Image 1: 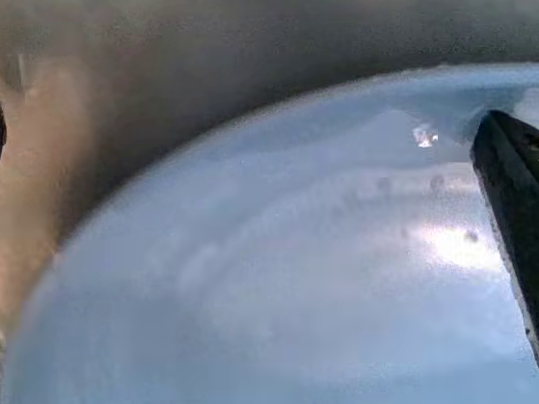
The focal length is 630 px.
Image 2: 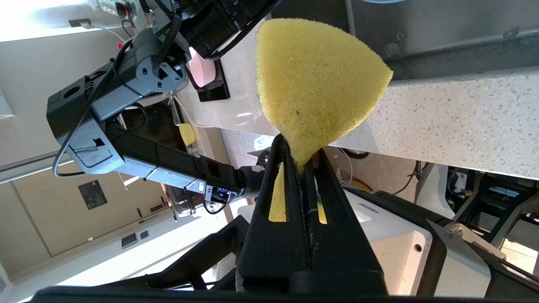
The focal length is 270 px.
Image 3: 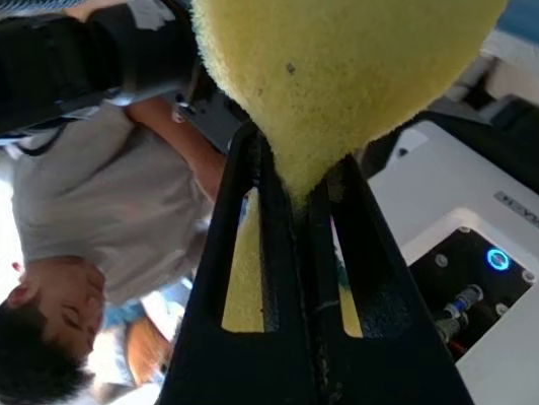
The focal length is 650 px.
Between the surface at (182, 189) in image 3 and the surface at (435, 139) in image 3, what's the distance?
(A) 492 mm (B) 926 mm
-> B
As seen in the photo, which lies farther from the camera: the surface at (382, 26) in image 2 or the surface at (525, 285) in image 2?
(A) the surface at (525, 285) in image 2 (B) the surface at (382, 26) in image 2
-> B
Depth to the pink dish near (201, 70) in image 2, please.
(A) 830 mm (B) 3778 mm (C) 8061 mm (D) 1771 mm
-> A
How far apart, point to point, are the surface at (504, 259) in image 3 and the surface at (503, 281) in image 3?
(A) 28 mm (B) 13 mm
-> B
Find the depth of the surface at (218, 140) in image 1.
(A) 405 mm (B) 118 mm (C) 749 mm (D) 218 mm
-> B
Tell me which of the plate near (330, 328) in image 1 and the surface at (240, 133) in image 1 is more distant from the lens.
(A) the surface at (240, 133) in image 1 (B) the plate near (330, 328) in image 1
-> B
